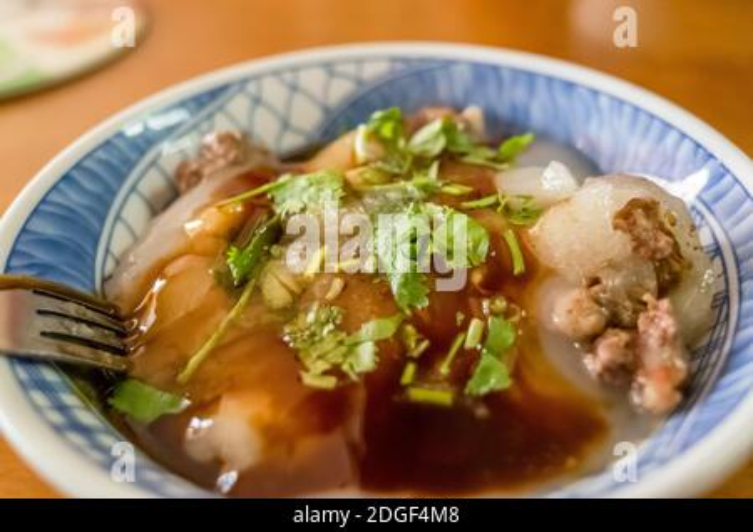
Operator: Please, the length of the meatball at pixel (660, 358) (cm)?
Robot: 2.4 centimetres.
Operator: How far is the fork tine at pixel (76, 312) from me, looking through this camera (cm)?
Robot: 28.9 centimetres.
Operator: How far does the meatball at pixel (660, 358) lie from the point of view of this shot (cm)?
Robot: 27.0 centimetres.
